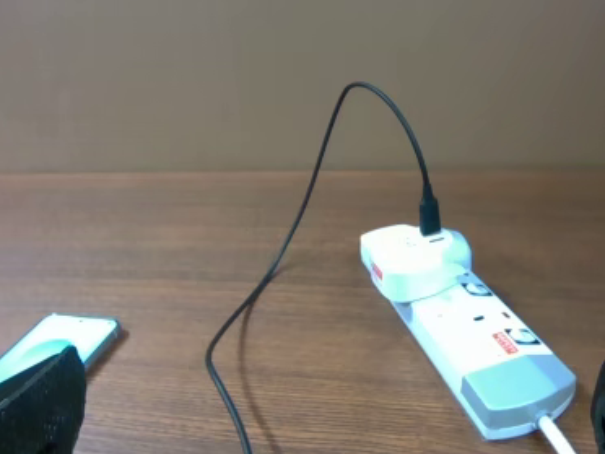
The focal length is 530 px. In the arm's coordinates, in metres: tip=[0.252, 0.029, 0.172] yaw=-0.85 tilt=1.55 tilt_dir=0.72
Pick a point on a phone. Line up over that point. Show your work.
Phone: at (90, 334)
Where the gripper would land: below the picture
Offset right in the picture ≈ -0.197 m
Offset up in the picture ≈ 0.232 m
Picture right, in the arm's axes = (cos(yaw), sin(yaw)) = (cos(-0.85), sin(-0.85)) = (0.660, -0.751)
Picture up, in the arm's axes = (-sin(yaw), cos(yaw)) = (0.751, 0.660)
Move = offset right · picture right + offset up · picture up = -0.197 · (0.660, -0.751) + 0.232 · (0.751, 0.660) = (0.044, 0.301) m
Target = tip + move = (0.252, 0.029) + (0.044, 0.301) = (0.296, 0.330) m
Length of the move = √(0.044² + 0.301²) = 0.304 m
Already lined up (within 0.02 m)? 0.304 ≥ 0.02, so no
